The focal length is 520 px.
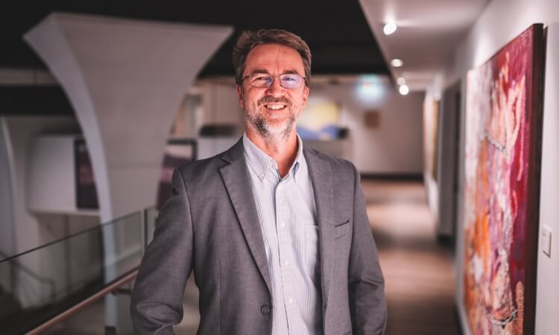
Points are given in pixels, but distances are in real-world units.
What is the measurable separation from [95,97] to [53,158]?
630 centimetres

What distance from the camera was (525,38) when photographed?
2.30 meters

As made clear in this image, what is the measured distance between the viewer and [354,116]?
18.8 metres

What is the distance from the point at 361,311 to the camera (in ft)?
5.64

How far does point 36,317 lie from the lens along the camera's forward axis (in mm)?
2555

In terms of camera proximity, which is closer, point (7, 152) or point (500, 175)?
point (500, 175)

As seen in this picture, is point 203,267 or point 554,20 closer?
point 203,267

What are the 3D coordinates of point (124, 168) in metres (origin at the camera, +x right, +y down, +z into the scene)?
(-1.88, 0.01, 6.22)

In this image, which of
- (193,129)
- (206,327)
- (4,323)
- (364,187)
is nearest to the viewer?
(206,327)

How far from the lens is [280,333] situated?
1581mm

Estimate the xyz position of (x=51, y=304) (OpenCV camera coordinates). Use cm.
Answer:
(-388, 232, 874)

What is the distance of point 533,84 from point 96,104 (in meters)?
4.68

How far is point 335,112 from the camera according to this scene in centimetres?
1878

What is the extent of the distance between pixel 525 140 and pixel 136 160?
4.89 metres

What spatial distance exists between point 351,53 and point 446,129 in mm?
6279

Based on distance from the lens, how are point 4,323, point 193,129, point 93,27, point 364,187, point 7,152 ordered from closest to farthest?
point 4,323 → point 93,27 → point 7,152 → point 364,187 → point 193,129

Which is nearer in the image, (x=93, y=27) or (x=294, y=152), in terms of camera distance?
(x=294, y=152)

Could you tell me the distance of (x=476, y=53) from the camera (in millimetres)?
4273

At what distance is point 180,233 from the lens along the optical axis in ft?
5.08

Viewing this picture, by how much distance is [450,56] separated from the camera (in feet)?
22.6

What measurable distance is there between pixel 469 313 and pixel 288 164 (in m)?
3.00

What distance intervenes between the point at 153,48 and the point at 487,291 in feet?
14.1

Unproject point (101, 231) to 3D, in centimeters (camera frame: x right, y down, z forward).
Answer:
(-123, 45, 356)
